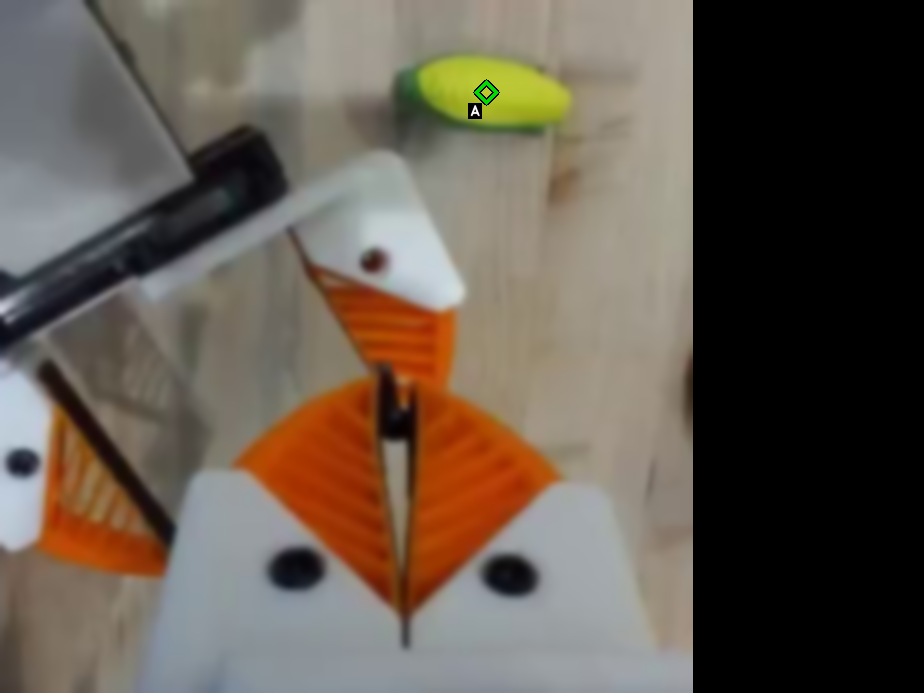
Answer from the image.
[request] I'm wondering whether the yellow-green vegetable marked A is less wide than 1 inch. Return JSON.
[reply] {"estimate": false}
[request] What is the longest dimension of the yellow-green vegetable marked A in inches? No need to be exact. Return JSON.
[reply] {"estimate_in": 4}
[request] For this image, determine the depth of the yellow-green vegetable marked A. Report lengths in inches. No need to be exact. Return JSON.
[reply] {"estimate_in": 15}
